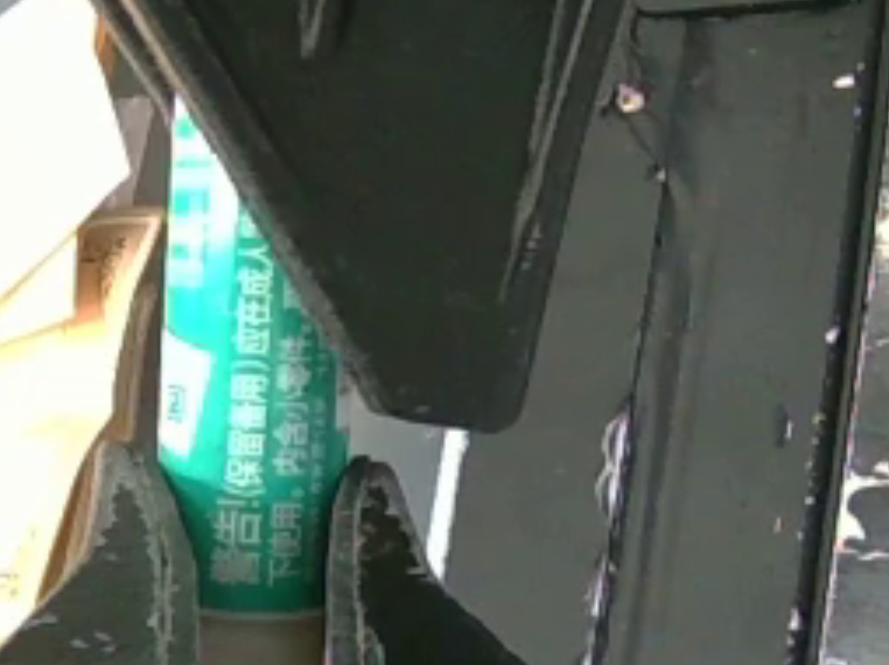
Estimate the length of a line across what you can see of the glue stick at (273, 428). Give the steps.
Physical span ≈ 1.8 cm
Endpoints: (159, 428), (341, 428)
Span in the image = 341 − 159 = 182 px
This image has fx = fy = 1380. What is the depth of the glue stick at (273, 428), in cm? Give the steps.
Depth = focal length × physical span ÷ span in the image = 1380 × 1.8 ÷ 182 = 13.6 cm
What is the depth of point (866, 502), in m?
0.394
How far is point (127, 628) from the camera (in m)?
0.097
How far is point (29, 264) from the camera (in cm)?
58.2
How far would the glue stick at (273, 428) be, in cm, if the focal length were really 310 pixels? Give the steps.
Depth = focal length × physical span ÷ span in the image = 310 × 1.8 ÷ 182 = 3.1 cm
